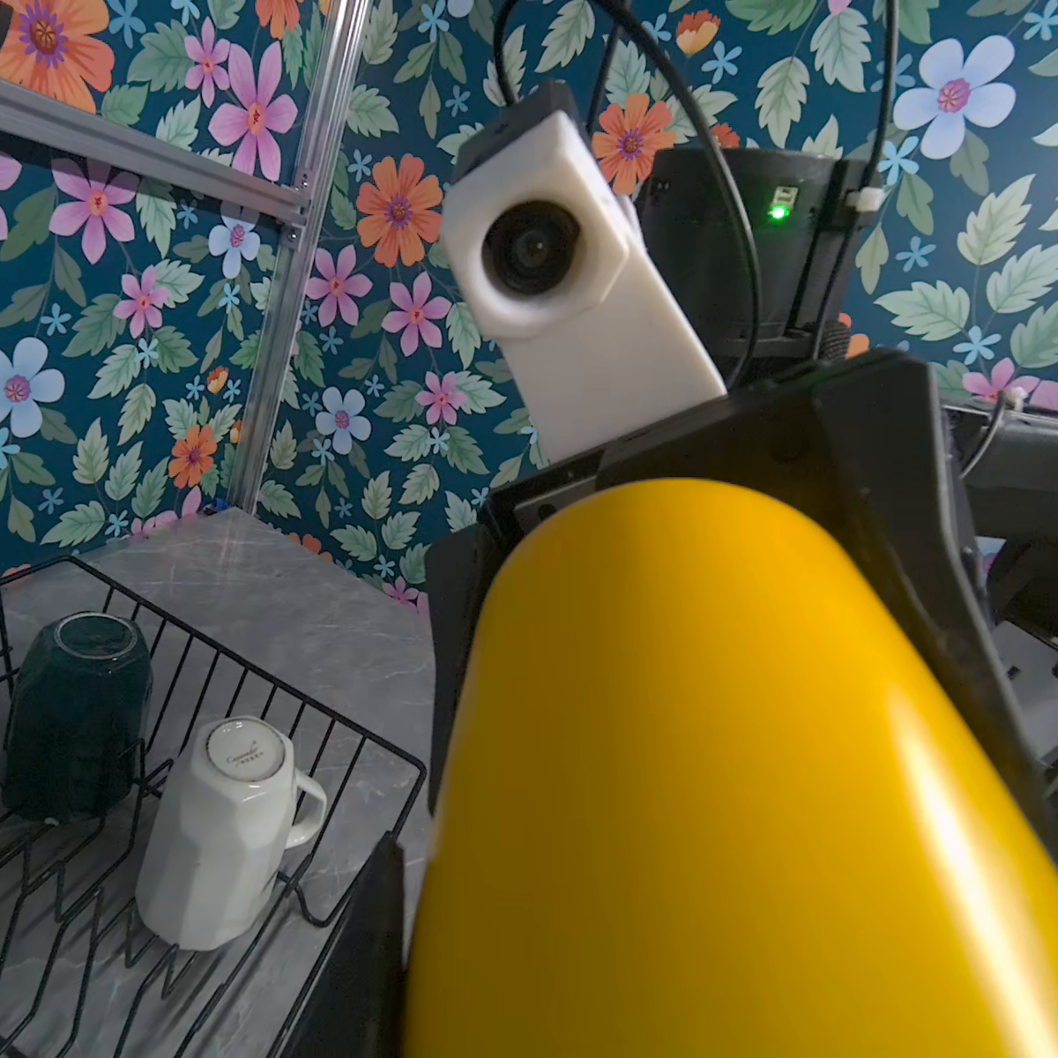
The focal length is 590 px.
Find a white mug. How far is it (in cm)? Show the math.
Location: (226, 828)
Opposite edges: (163, 793), (275, 874)
Apparent span = sqrt((275 - 163)**2 + (874 - 793)**2) = 138 px
Actual span ~ 8.0 cm
Distance = focal length * actual span / apparent span = 590 * 8.0 / 138 = 34.2 cm
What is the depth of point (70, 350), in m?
0.574
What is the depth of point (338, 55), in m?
0.698
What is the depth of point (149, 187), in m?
0.572
